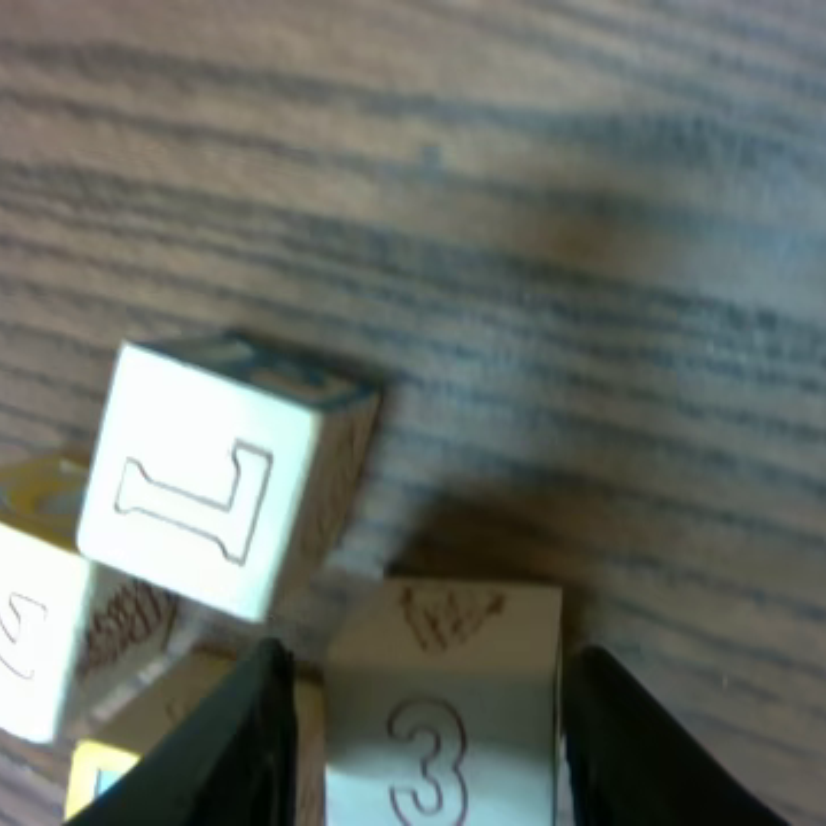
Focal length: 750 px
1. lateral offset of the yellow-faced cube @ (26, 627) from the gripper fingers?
6.0 cm left
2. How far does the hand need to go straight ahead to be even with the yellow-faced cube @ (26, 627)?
1.0 cm
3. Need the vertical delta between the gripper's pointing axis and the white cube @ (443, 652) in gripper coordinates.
0.3 cm up
